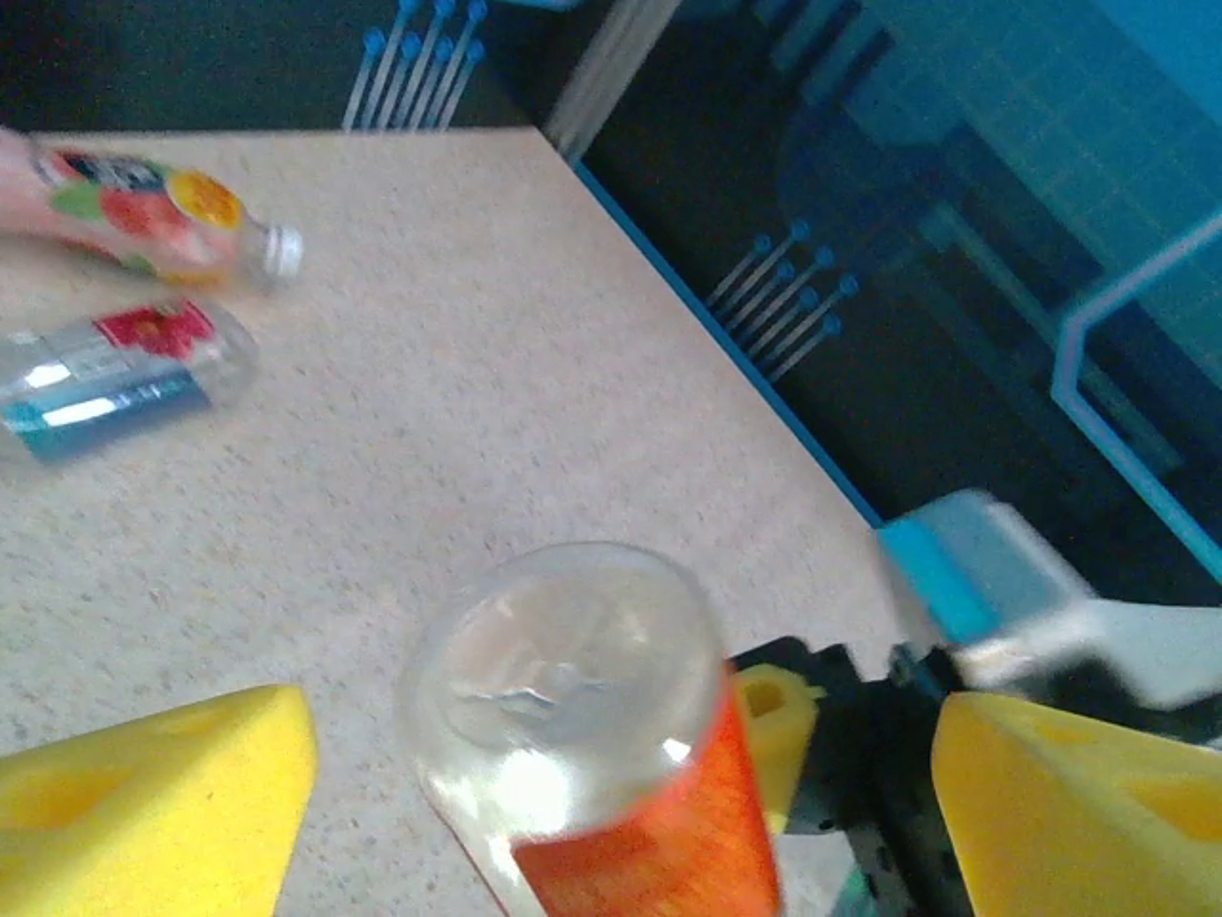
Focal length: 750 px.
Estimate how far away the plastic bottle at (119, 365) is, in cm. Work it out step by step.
True size ≈ 5.9 cm
Edge pixels: (108, 317), (134, 430)
Size in the image = √((134 - 108)² + (430 - 317)²) = 116 px
Depth = focal length · true size / size in the image = 750 · 5.9 / 116 = 38.1 cm
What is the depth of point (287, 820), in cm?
8.8
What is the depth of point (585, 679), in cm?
12.4
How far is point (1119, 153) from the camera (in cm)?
57.3
